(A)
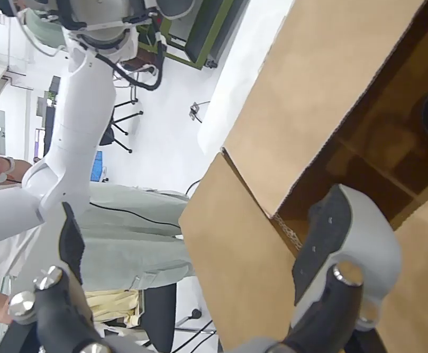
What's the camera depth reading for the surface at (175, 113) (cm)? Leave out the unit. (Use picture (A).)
236.1
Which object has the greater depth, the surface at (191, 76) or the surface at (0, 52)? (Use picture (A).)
surface at (0, 52)
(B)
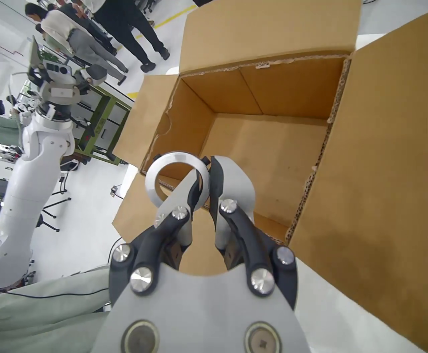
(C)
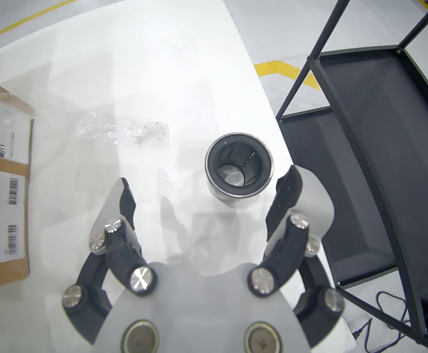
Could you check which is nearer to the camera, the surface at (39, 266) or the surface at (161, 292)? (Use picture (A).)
surface at (39, 266)
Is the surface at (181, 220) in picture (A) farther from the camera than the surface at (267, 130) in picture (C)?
Yes
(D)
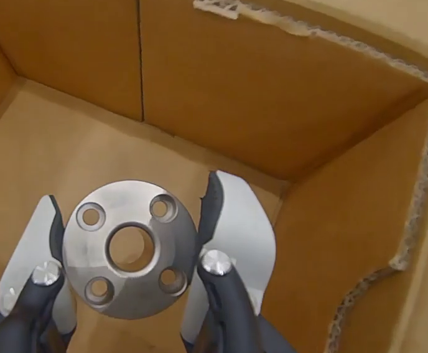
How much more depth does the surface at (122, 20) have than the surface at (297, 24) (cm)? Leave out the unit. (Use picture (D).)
2.6
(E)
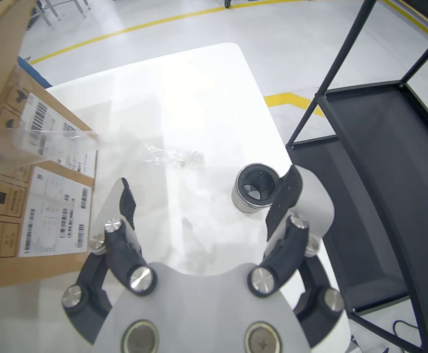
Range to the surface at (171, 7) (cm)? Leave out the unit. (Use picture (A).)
22.5
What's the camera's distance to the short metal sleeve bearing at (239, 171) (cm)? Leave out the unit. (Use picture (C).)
18.6
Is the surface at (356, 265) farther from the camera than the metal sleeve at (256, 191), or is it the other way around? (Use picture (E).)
surface at (356, 265)
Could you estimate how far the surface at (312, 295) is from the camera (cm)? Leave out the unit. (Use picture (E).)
6.6
